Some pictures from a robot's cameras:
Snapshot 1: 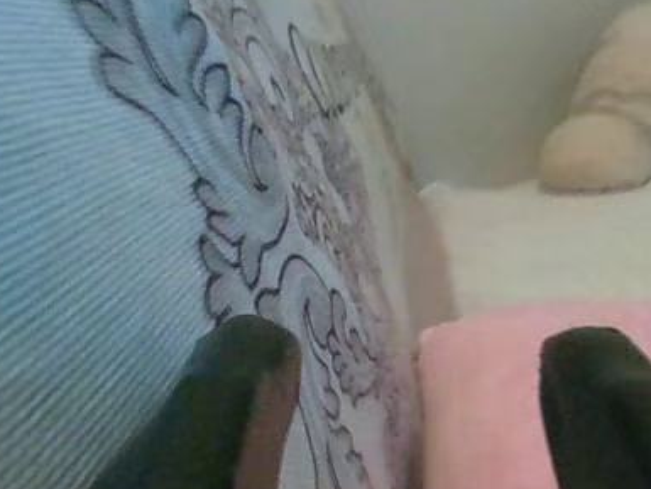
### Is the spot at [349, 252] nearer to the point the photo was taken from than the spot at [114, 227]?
no

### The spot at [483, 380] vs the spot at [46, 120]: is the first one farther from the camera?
yes

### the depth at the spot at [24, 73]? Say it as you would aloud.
ten centimetres

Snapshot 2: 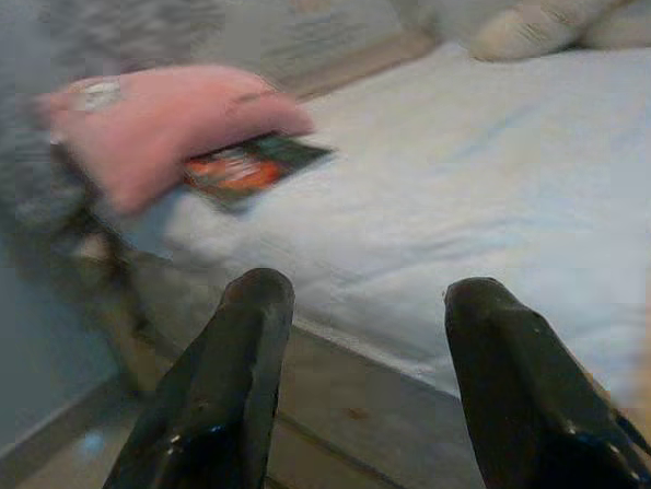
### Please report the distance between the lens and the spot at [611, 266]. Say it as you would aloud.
thirty-eight centimetres

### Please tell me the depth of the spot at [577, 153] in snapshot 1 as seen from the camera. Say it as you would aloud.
one hundred twelve centimetres

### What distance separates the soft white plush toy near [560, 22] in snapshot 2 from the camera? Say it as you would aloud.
one hundred fourteen centimetres

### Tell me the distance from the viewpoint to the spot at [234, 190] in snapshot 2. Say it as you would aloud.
sixty-four centimetres

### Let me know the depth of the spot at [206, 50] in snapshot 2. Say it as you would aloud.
ninety-three centimetres

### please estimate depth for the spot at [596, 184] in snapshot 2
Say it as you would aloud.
fifty-one centimetres

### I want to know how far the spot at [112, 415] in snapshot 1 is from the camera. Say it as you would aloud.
eight centimetres

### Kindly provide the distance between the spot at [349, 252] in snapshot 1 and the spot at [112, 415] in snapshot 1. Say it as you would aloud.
twenty-two centimetres

